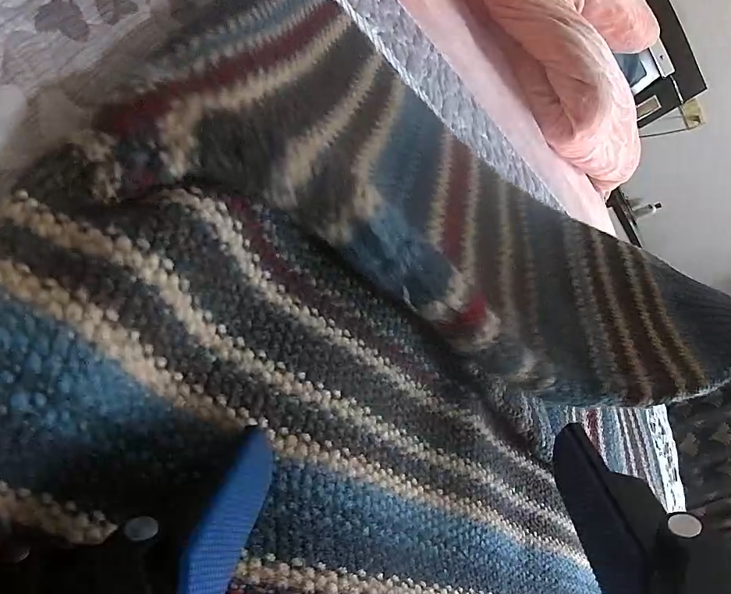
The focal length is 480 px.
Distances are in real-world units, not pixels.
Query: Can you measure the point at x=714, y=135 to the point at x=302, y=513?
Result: Roughly 2.207 meters.
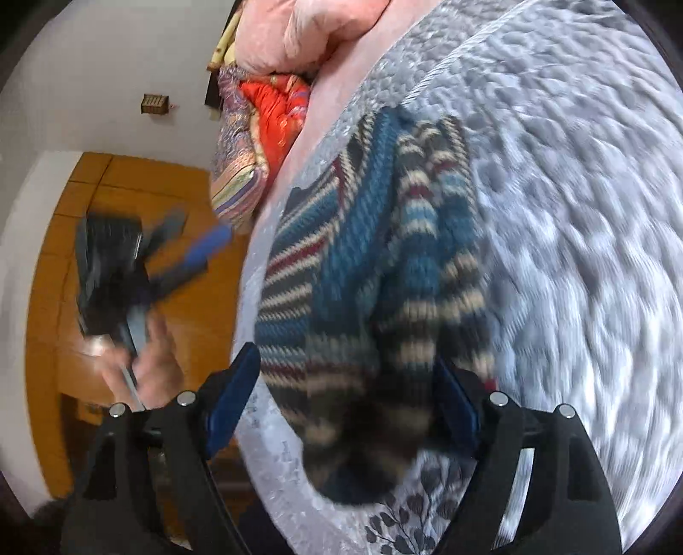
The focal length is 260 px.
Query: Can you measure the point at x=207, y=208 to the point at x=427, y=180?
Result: Roughly 2.472 meters.
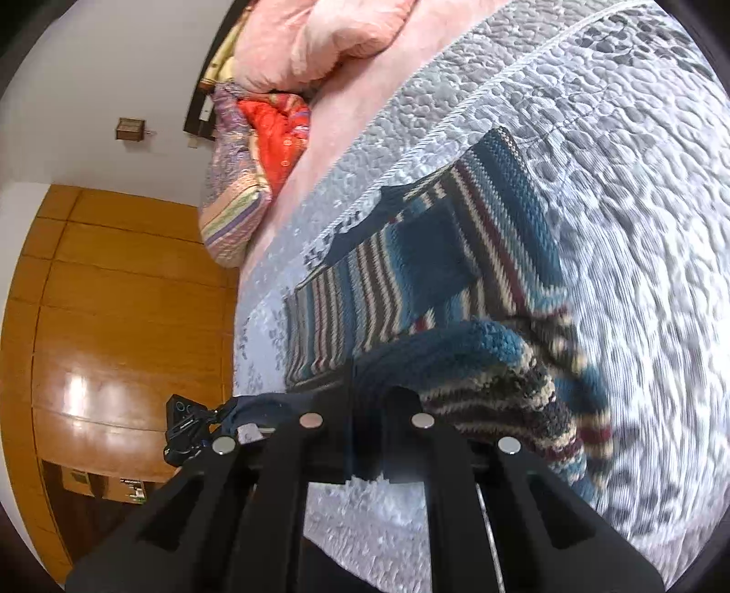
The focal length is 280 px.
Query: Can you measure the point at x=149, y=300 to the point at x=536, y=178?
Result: Roughly 2.319 meters.
